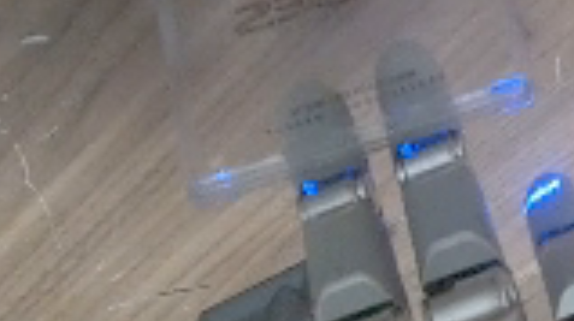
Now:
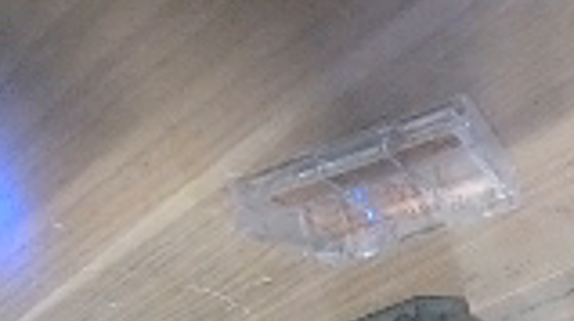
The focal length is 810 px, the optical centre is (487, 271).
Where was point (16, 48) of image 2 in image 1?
out of view
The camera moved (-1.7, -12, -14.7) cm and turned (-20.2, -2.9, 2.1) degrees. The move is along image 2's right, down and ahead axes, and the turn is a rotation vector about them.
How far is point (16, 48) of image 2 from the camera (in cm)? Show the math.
In image 1: out of view, so can't triangulate
Depth by eye ≈ 14.2 cm
